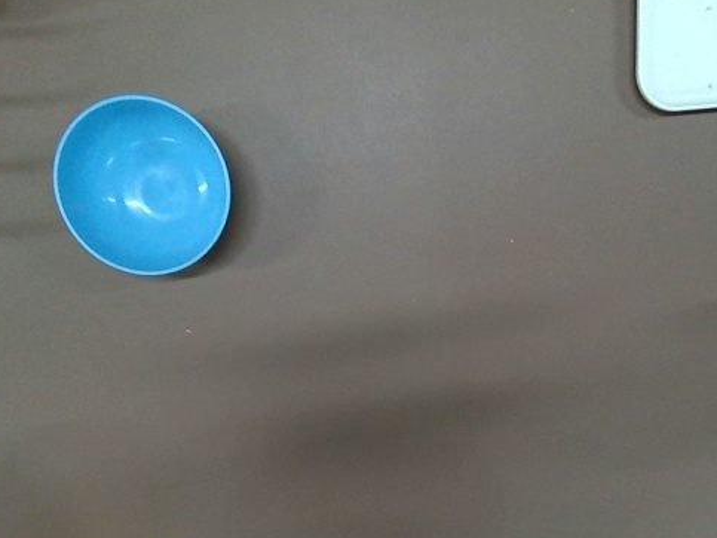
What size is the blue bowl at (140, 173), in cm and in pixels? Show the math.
Physical size ≈ 13.5 cm
Opposite edges: (82, 244), (201, 125)
Size in the image = √((201 - 82)² + (244 - 125)²) = 168 px
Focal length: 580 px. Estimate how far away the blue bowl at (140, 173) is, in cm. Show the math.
Depth = focal length · physical size / size in the image = 580 · 13.5 / 168 = 46.6 cm
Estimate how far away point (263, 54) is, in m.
0.476
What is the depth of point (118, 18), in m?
0.466
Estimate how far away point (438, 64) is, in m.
0.482
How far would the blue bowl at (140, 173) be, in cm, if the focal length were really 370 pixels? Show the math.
Depth = focal length · physical size / size in the image = 370 · 13.5 / 168 = 29.7 cm
